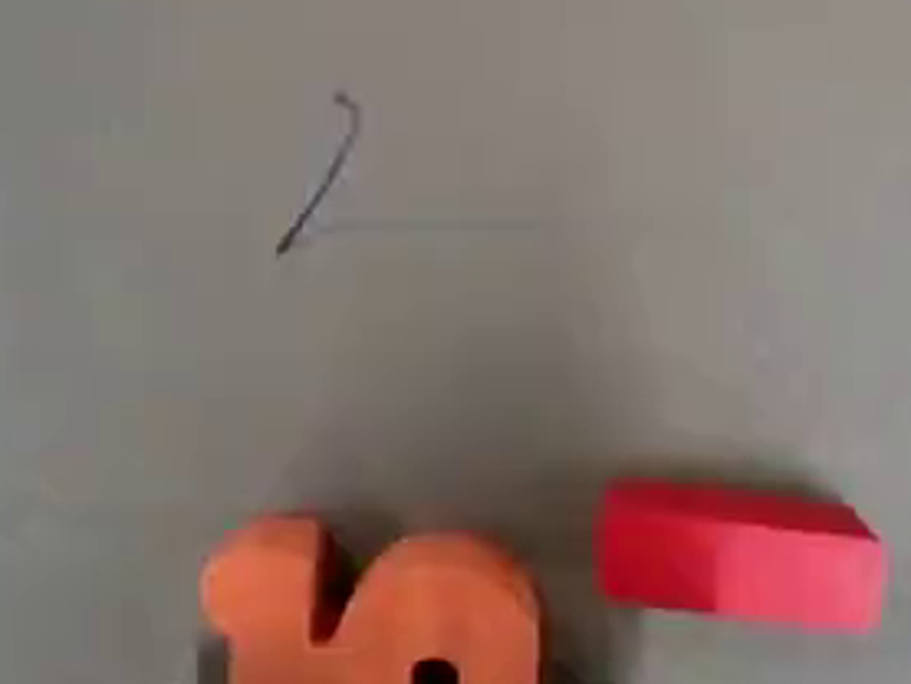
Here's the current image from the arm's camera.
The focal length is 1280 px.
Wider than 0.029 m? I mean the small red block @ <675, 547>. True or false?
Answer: False
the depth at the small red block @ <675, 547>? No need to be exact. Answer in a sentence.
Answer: Looking through the camera, the small red block @ <675, 547> is about 0.14 m away.
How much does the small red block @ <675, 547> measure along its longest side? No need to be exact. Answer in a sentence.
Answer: The overall length of the small red block @ <675, 547> works out to 0.03 m.
